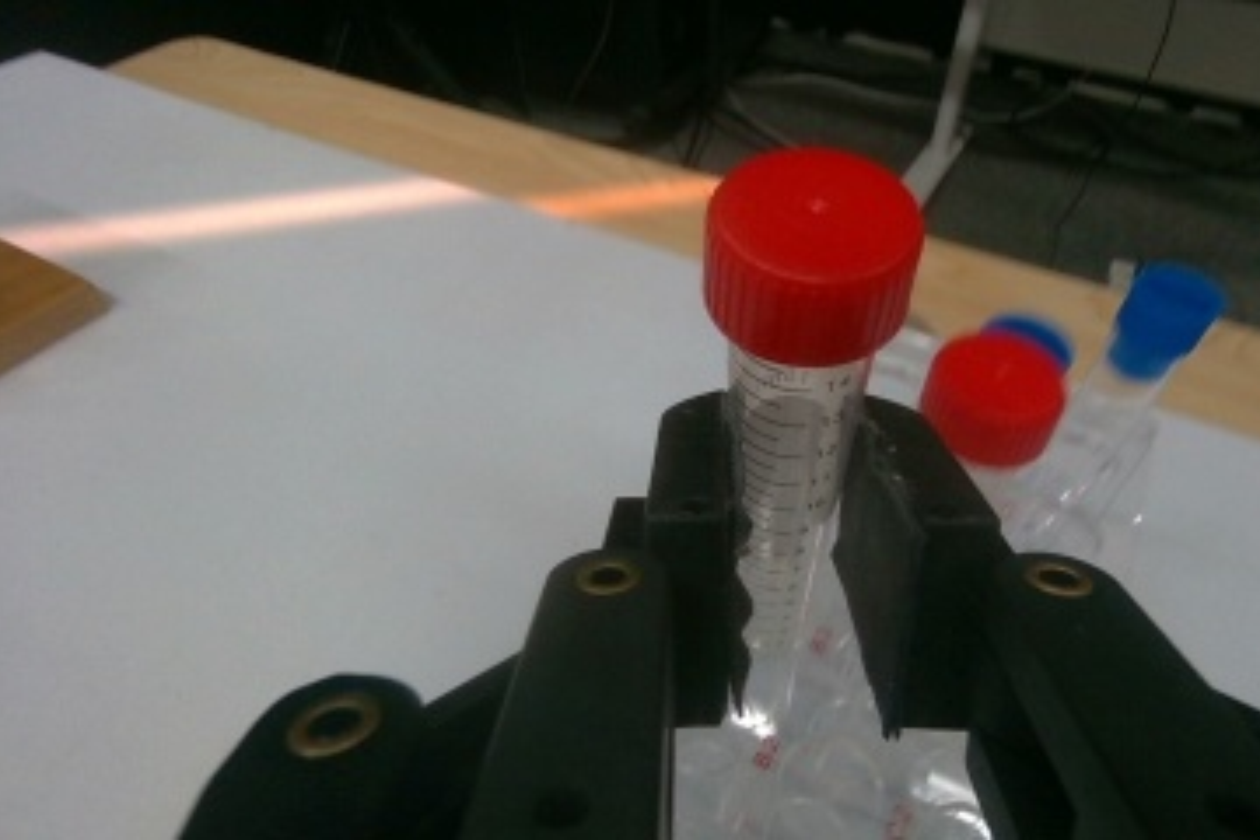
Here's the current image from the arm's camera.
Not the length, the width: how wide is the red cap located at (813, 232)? 1.5 cm.
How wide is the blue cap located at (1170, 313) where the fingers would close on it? 1.5 cm.
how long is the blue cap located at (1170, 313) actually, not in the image 2.3 cm.
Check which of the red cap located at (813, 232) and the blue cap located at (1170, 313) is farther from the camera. The blue cap.
